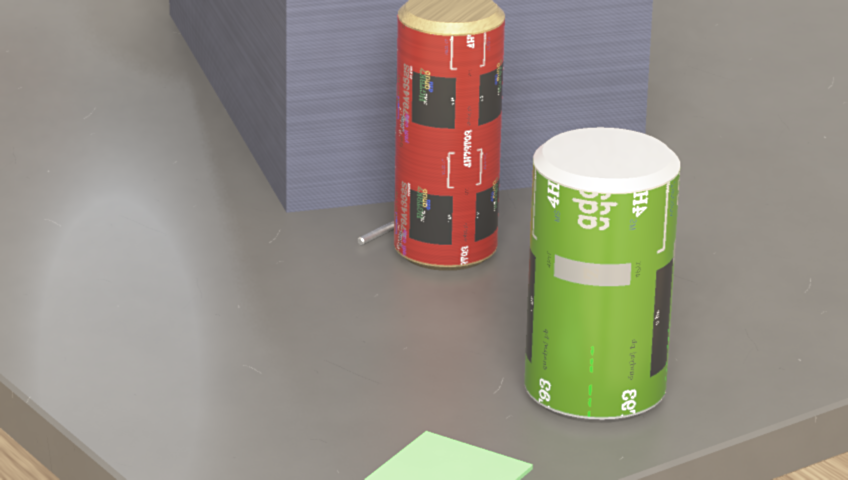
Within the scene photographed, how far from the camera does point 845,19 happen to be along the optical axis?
5.876ft

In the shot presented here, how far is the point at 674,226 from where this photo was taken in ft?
4.247

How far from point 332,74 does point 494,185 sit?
0.360 ft

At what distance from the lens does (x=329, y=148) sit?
1508mm

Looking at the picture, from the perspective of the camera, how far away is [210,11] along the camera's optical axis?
1.654 metres

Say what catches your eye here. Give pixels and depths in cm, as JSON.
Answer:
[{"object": "can", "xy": [601, 273], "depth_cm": 128.0}]

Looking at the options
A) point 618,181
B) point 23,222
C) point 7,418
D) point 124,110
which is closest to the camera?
point 618,181

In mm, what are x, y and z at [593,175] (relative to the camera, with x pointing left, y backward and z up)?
(-75, -1268, 28)

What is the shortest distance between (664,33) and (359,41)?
331mm

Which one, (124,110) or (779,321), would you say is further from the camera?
(124,110)

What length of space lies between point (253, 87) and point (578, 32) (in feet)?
0.595

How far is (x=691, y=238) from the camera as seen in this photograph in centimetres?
149.8

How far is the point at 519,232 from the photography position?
1.500 metres

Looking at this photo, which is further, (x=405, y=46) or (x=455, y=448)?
(x=405, y=46)

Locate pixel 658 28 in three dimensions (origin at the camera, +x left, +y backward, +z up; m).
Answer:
(-0.144, -1.771, 0.130)

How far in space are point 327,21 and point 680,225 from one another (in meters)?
0.215

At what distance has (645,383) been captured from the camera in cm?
131.2

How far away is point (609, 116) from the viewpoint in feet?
5.078
